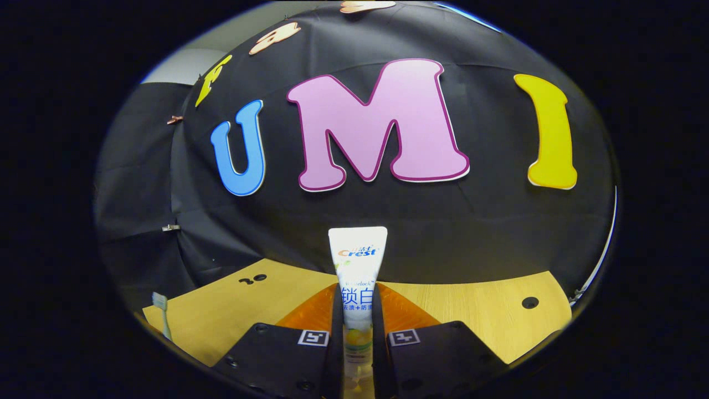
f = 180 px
> From the camera's viewpoint, is the toothpaste tube at <357, 271> closer in than pixel <309, 309>? Write 1 for yes and 0 for no.
0
> I need to know if pixel <255, 280> is closer than 46 inches to the camera. Write 1 for yes and 0 for no.
1
> How much greater is the camera distance to pixel <313, 205> than to pixel <364, 148>, in inches? Digits only.
4.0
> Distance from pixel <313, 205> to the toothpaste tube at <357, 271>, in inches? Digits only.
12.7
> depth of pixel <260, 265>
Report lengths in inches. Digits only.
26.5
> Estimate the depth separation of pixel <348, 136> relative to pixel <376, 240>. Report lengths in inches. Digits only.
7.3
> Report the point-to-point distance between pixel <348, 136> and pixel <309, 309>. Report lengths in inches. Digits only.
13.1
